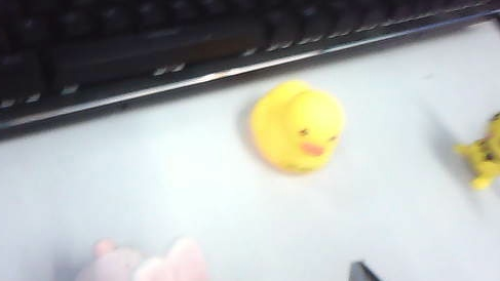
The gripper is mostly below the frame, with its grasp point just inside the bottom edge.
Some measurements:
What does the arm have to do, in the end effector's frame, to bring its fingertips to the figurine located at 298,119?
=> 1.9 in to the right, 1.6 in down and 4.6 in forward
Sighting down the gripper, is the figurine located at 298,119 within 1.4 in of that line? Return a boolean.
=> False
